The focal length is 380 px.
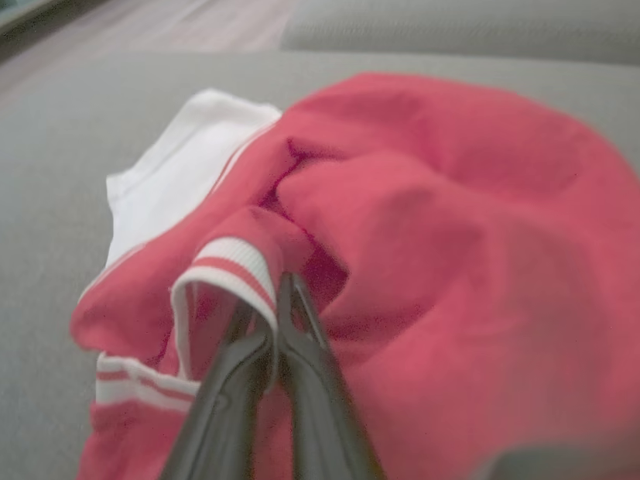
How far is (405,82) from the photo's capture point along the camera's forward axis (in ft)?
0.502

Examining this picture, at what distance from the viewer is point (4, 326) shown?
18.8cm

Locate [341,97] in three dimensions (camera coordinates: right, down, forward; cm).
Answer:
(0.8, -5.6, 15.4)

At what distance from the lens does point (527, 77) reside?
29.2 centimetres

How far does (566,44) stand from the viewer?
44.3 cm

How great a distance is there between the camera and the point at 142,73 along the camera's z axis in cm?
40.2

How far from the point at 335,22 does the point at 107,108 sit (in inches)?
13.13

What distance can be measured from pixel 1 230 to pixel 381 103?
10.51 inches

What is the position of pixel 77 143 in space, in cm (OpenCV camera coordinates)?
(-20.7, -8.3, 30.4)

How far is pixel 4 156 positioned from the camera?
315mm

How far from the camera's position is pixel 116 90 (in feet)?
1.228

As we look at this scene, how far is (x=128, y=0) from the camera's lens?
208.6cm

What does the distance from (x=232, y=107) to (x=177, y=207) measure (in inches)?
2.70

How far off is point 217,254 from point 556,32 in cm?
50.0

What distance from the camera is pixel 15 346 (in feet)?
0.588

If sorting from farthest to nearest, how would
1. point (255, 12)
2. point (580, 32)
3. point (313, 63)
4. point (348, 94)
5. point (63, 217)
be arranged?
point (255, 12), point (580, 32), point (313, 63), point (63, 217), point (348, 94)

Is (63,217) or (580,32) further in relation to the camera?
(580,32)

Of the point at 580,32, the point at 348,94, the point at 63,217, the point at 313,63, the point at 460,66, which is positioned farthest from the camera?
the point at 580,32

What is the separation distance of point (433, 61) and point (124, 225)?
275mm

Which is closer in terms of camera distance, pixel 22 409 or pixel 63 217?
pixel 22 409

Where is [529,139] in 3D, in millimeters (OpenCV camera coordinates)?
(65, -31, 129)

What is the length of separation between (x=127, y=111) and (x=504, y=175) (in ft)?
1.060
